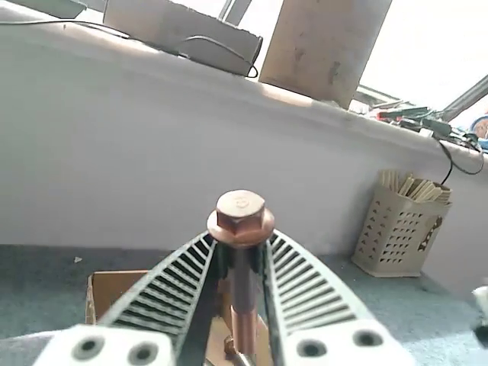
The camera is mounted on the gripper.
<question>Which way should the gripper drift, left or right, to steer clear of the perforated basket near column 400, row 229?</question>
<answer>left</answer>
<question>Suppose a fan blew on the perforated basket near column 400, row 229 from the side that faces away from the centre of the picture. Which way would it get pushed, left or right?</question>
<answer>left</answer>
